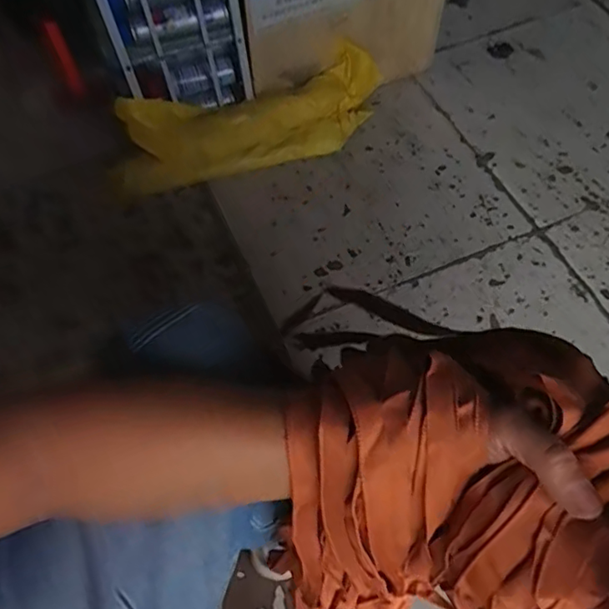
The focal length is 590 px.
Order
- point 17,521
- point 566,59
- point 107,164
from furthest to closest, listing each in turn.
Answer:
point 566,59
point 107,164
point 17,521

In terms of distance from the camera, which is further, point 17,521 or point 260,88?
point 260,88

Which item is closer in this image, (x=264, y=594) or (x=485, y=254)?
(x=264, y=594)

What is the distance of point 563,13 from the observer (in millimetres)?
1323

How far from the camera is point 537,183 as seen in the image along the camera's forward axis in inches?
42.82

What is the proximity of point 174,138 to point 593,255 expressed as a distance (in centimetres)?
76.9

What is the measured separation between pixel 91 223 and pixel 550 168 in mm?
865

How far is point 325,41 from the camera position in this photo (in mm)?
1066

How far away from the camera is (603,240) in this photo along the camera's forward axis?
1023 millimetres

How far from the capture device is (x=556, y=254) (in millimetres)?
1012

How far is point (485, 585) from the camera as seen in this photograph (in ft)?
0.974

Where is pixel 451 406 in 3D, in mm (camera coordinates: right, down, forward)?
(77, 54, 308)

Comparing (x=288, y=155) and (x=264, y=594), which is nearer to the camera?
(x=264, y=594)

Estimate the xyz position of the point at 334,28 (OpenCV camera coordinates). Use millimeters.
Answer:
(53, -494, 1051)

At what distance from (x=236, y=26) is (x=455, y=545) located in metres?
0.913

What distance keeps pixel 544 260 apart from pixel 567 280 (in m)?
0.051

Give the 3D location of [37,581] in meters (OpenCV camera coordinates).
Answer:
(-0.157, 0.163, 0.345)

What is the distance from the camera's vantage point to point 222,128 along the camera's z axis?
42.17 inches

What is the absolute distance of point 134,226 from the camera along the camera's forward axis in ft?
3.571

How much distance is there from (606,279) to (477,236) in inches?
8.70

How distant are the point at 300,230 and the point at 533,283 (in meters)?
0.412

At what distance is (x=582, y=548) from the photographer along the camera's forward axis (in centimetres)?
27.4

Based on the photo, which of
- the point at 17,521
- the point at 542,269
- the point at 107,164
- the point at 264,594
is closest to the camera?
the point at 17,521
